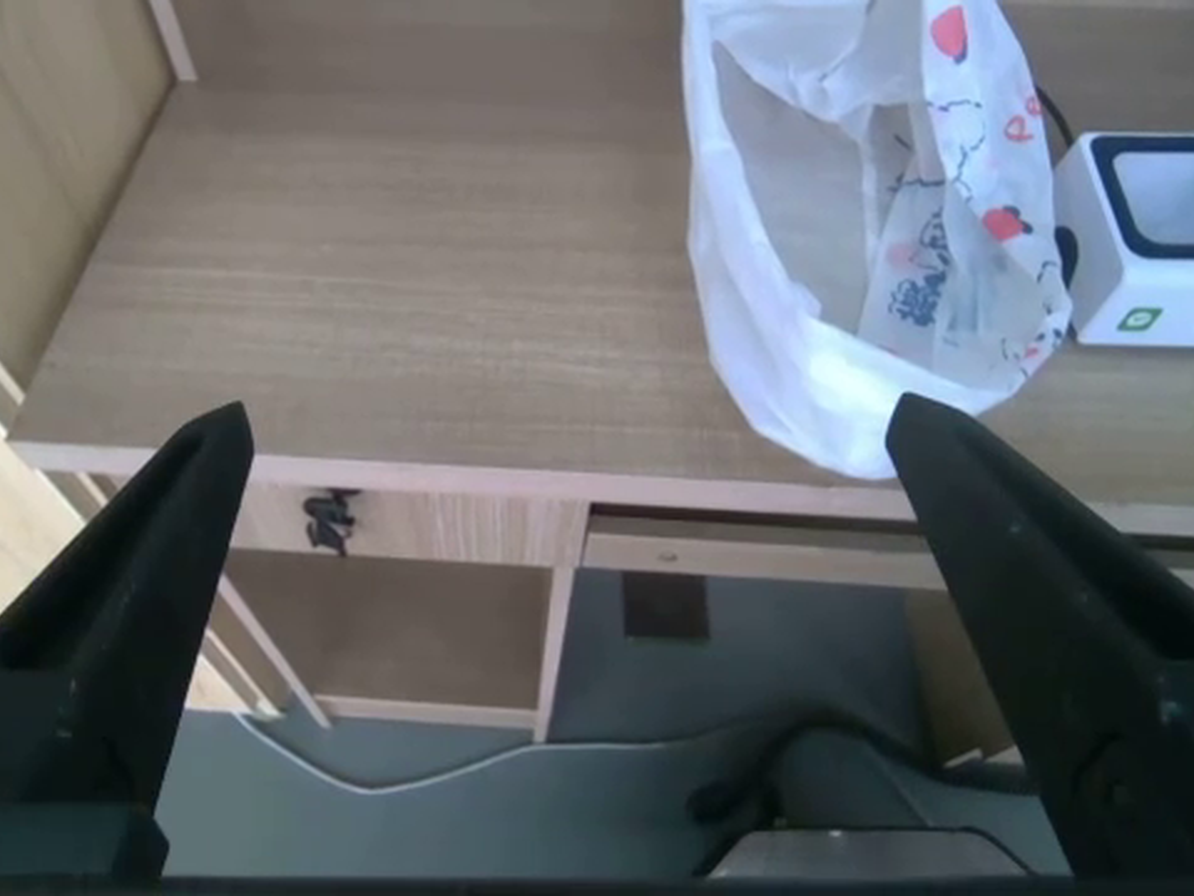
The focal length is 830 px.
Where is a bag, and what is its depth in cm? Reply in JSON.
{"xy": [874, 252], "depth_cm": 50.9}
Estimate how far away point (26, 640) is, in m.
0.085
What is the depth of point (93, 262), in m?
0.503
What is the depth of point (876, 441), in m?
0.374
